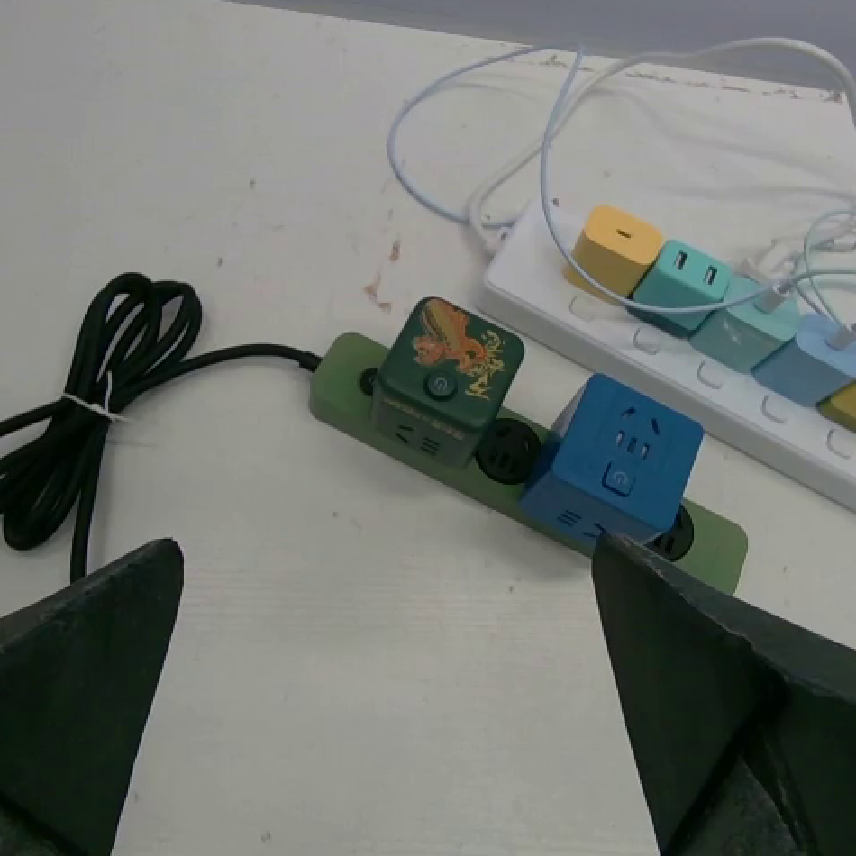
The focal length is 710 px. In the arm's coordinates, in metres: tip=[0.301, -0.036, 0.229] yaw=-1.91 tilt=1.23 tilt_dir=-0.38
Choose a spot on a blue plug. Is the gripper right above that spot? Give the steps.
Blue plug: pixel (619, 451)
Where the gripper would land: (356, 641)
Error right in the image: about 0.111 m
Error up in the image: about 0.074 m
Image right, in the arm's axes = (cos(yaw), sin(yaw)) = (cos(-1.91), sin(-1.91)) = (-0.333, -0.943)
Image up, in the arm's axes = (-sin(yaw), cos(yaw)) = (0.943, -0.333)
Move = error right * image right + error up * image up = 0.111 * (-0.333, -0.943) + 0.074 * (0.943, -0.333) = (0.033, -0.129) m
Goal = tip + move = (0.301, -0.036) + (0.033, -0.129) = (0.334, -0.165) m
Distance to move = sqrt(0.033^2 + (-0.129)^2) = 0.133 m
Lined up (within 0.02 m)? 0.133 >= 0.02, so no
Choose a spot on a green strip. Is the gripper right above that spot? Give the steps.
Green strip: pixel (354, 391)
Where the gripper would land: (356, 641)
Error right in the image: about -0.007 m
Error up in the image: about 0.125 m
Image right, in the arm's axes = (cos(yaw), sin(yaw)) = (cos(-1.91), sin(-1.91)) = (-0.333, -0.943)
Image up, in the arm's axes = (-sin(yaw), cos(yaw)) = (0.943, -0.333)
Move = error right * image right + error up * image up = -0.007 * (-0.333, -0.943) + 0.125 * (0.943, -0.333) = (0.120, -0.035) m
Goal = tip + move = (0.301, -0.036) + (0.120, -0.035) = (0.421, -0.071) m
Distance to move = sqrt(0.120^2 + (-0.035)^2) = 0.125 m
Lined up (within 0.02 m)? 0.125 >= 0.02, so no
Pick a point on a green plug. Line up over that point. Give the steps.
Green plug: pixel (453, 361)
Where the gripper would land: (356, 641)
Error right in the image: about 0.036 m
Error up in the image: about 0.114 m
Image right, in the arm's axes = (cos(yaw), sin(yaw)) = (cos(-1.91), sin(-1.91)) = (-0.333, -0.943)
Image up, in the arm's axes = (-sin(yaw), cos(yaw)) = (0.943, -0.333)
Move = error right * image right + error up * image up = 0.036 * (-0.333, -0.943) + 0.114 * (0.943, -0.333) = (0.096, -0.072) m
Goal = tip + move = (0.301, -0.036) + (0.096, -0.072) = (0.397, -0.108) m
Distance to move = sqrt(0.096^2 + (-0.072)^2) = 0.120 m
Lined up before moving (within 0.02 m)? 0.120 >= 0.02, so no
